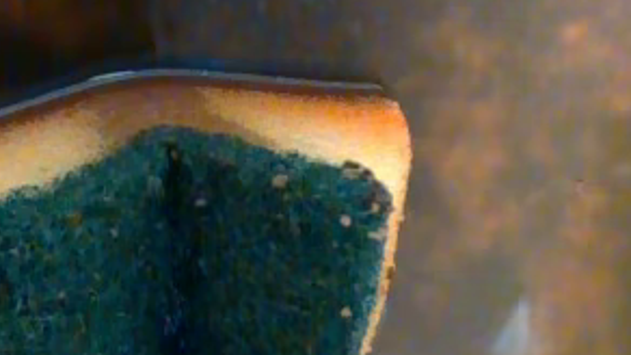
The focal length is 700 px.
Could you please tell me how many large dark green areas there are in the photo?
One
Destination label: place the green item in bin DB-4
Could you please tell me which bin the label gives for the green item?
The green item should go in bin DB-4.
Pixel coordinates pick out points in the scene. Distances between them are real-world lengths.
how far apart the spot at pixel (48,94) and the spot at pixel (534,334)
Roughly 8.4 cm.
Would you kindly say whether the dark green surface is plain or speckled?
Speckled with pale spots
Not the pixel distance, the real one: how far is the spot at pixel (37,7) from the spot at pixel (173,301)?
Roughly 3.8 cm.
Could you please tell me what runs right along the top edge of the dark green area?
A yellow-orange border
